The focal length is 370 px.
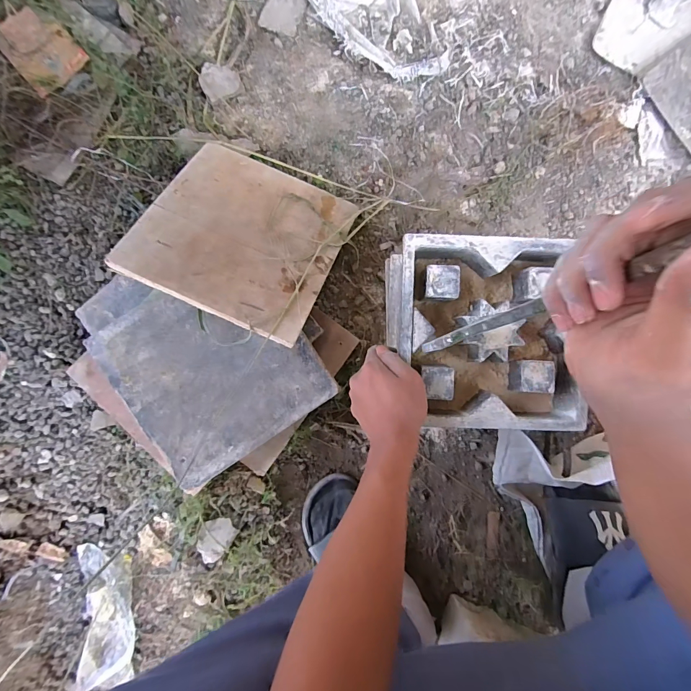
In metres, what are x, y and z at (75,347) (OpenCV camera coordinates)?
(-0.396, 0.003, 0.542)

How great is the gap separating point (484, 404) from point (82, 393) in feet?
1.84

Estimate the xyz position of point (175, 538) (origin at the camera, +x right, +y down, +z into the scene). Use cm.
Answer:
(-25.5, 29.0, 55.3)

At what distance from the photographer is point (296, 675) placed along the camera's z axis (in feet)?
0.78

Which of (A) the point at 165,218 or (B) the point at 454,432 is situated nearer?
(A) the point at 165,218

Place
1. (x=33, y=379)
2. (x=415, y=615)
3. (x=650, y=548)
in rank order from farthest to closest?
1. (x=33, y=379)
2. (x=415, y=615)
3. (x=650, y=548)

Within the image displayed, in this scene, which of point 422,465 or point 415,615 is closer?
point 415,615

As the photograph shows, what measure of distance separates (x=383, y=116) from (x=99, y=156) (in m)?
0.42

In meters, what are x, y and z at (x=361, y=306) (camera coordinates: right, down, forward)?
(0.024, -0.060, 0.569)

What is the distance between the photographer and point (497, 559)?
22.20 inches

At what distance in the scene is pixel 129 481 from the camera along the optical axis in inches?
21.82

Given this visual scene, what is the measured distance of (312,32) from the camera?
22.02 inches

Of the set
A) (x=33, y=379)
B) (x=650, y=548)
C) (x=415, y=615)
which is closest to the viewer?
(x=650, y=548)

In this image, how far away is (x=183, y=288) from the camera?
17.23 inches

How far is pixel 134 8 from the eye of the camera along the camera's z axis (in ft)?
1.78

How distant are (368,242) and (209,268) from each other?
0.797 ft

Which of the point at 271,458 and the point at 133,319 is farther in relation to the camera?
the point at 271,458

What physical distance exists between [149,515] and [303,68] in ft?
2.35

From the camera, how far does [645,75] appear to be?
0.55 m

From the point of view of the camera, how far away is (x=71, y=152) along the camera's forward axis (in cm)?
53.4

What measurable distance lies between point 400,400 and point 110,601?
544 millimetres

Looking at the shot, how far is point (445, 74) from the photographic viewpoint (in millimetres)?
558

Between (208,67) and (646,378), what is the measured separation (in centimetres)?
65.1
